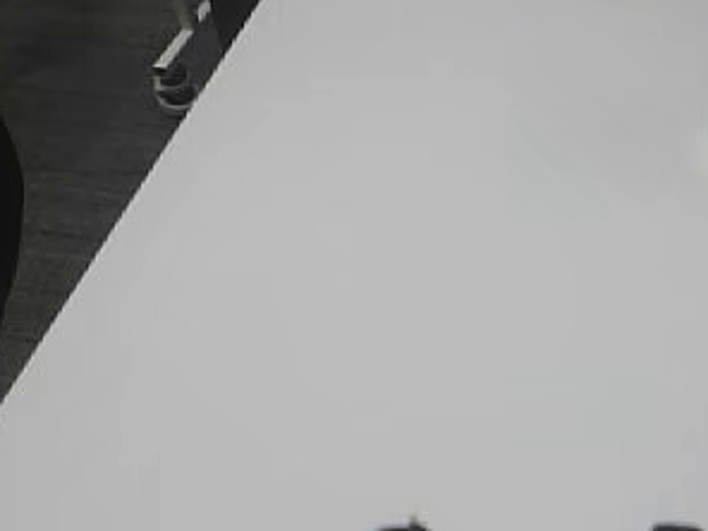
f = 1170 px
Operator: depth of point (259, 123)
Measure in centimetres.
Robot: 57.2 cm.
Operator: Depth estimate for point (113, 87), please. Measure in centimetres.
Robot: 178.3 cm.
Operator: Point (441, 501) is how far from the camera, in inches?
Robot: 16.0 in.
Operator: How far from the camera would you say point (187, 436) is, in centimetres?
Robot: 44.0 cm.
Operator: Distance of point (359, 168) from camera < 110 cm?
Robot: Yes.
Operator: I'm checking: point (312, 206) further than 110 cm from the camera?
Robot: No.
